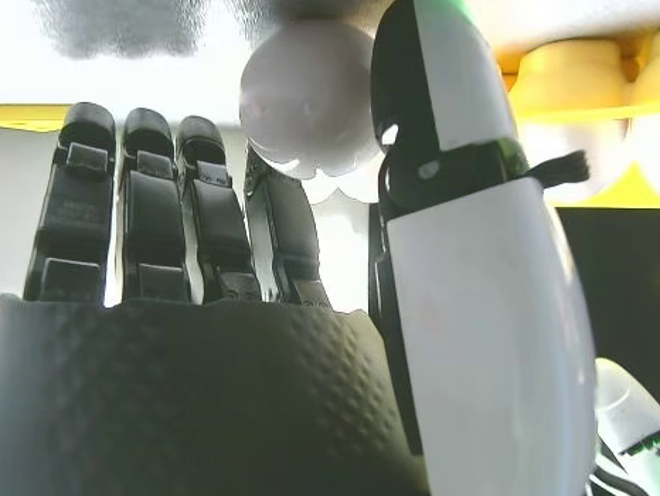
> Is the spot at (x=551, y=10) more in the foreground than the spot at (x=626, y=139)? Write 1 for yes and 0 for no.
1
> How far off is the spot at (x=340, y=14) from the spot at (x=534, y=33)? Answer in inches.
2.5 inches
> What's the z-distance of the spot at (x=340, y=14) from the camera? Answer in inches.
5.0 inches
